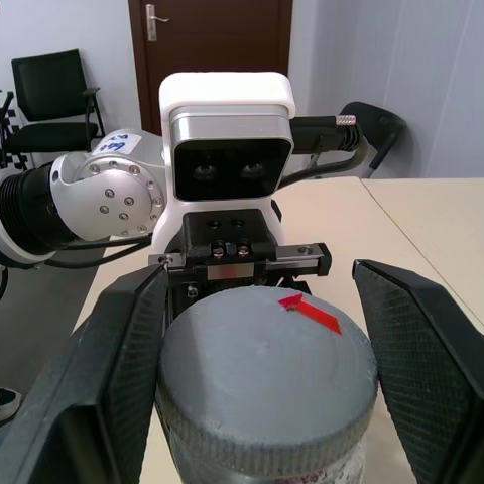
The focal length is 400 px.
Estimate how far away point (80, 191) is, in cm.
23.8
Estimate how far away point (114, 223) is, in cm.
25.0
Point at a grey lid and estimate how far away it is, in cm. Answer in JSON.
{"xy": [268, 393], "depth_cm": 7.5}
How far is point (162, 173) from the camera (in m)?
0.241
